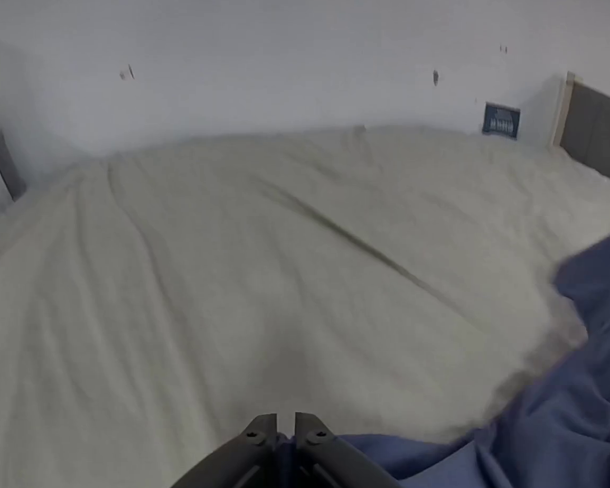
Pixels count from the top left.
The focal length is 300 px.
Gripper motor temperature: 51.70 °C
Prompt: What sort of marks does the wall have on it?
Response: Small dark scuffs or chips

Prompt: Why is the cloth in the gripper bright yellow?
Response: The cloth in the gripper is actually blue, not yellow.

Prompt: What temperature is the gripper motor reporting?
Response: 51.70 °C

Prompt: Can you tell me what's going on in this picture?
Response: A dark gripper is pinching blue fabric on a bed covered with a pale, wrinkled sheet, with a scuffed light-coloured wall behind it.

Prompt: Tell me if the surface at (301,283) is farther away than the surface at (121,367).
Response: yes

Prompt: How far would I have to move to get from the surface at (309,121) to the beige bedsheet at (213,263) in a straight line, in m?
Response: 0.704 m

Prompt: distance from camera to the beige bedsheet at (213,263), in m?
Response: 0.379 m

